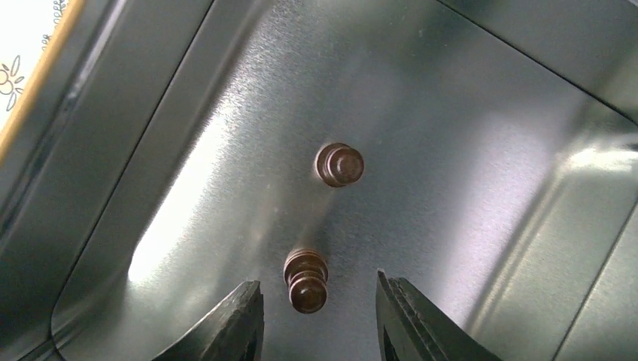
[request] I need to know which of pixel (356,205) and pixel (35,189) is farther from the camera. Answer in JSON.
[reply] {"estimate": "pixel (356,205)"}
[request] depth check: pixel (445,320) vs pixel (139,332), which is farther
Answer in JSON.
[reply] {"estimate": "pixel (139,332)"}
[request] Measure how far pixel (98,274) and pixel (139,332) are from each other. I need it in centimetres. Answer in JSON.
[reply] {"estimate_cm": 2.6}
